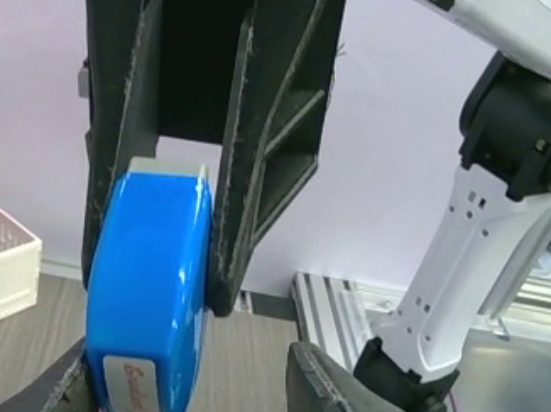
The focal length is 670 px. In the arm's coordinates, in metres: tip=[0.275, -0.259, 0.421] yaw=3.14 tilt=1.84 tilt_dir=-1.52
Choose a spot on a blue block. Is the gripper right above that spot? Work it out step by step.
Blue block: pixel (147, 277)
Going straight down, the gripper lands at: (199, 349)
Error right in the picture ≈ -0.015 m
Error up in the picture ≈ -0.009 m, after correcting for the viewing angle (in raw pixels, the point is above the landing spot)
Picture right, in the arm's axes = (cos(yaw), sin(yaw)) = (cos(3.14), sin(3.14)) = (-1.000, 0.002)
Picture up, in the arm's axes = (-sin(yaw), cos(yaw)) = (-0.002, -1.000)
Move = error right · picture right + error up · picture up = -0.015 · (-1.000, 0.002) + (-0.009) · (-0.002, -1.000) = (0.015, 0.009) m
Target = tip + move = (0.275, -0.259) + (0.015, 0.009) = (0.290, -0.250) m
Length of the move = √(0.015² + 0.009²) = 0.017 m
Lined up (within 0.02 m)? 0.017 < 0.02, so yes
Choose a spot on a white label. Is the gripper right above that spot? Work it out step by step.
White label: pixel (129, 375)
Going straight down, the gripper lands at: (199, 349)
Error right in the picture ≈ -0.015 m
Error up in the picture ≈ -0.017 m
Picture right, in the arm's axes = (cos(yaw), sin(yaw)) = (cos(3.14), sin(3.14)) = (-1.000, 0.002)
Picture up, in the arm's axes = (-sin(yaw), cos(yaw)) = (-0.002, -1.000)
Move = error right · picture right + error up · picture up = -0.015 · (-1.000, 0.002) + (-0.017) · (-0.002, -1.000) = (0.015, 0.017) m
Target = tip + move = (0.275, -0.259) + (0.015, 0.017) = (0.290, -0.242) m
Length of the move = √(0.015² + 0.017²) = 0.023 m
Lined up (within 0.02 m)? 0.023 ≥ 0.02, so no
